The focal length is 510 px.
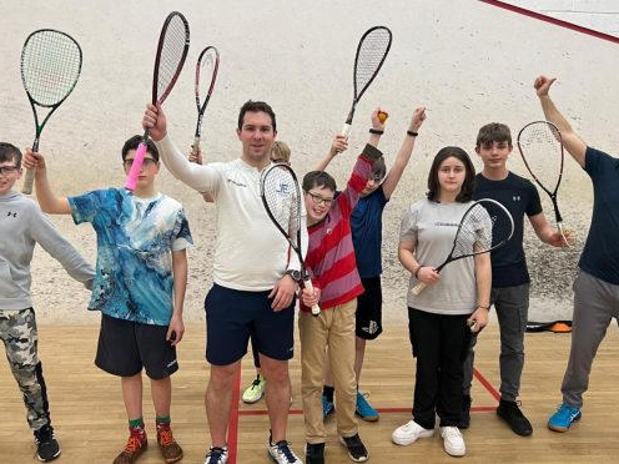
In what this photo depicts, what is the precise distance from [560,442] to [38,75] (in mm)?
2686

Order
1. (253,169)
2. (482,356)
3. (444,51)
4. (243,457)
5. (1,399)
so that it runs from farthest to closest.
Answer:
(444,51), (482,356), (1,399), (243,457), (253,169)

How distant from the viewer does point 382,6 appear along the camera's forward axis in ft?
12.6

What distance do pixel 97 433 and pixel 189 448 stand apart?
0.45 metres

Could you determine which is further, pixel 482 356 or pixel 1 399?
pixel 482 356

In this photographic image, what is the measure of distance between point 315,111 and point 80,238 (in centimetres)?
206

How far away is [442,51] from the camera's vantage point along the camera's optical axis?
3.92 m

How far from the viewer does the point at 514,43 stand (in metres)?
3.93

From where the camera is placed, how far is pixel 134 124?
3.82 meters

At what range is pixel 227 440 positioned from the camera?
2.15 meters

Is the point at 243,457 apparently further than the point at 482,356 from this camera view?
No

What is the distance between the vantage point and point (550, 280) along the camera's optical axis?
164 inches

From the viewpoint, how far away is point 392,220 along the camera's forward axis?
4041 millimetres

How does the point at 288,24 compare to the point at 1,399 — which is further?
the point at 288,24

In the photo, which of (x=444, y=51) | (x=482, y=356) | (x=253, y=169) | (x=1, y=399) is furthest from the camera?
(x=444, y=51)

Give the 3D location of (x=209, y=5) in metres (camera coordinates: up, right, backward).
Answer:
(1.69, -0.75, -3.78)

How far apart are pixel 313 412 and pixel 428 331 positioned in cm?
55

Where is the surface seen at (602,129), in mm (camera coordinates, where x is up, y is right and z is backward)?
(805, 2287, -4023)

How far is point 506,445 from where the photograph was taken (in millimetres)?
2150

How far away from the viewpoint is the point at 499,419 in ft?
7.79

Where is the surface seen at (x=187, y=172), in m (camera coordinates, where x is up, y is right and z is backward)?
(0.18, -0.38, -1.57)

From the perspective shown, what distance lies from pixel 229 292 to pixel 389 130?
2.62 meters

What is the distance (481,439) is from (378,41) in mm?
1859
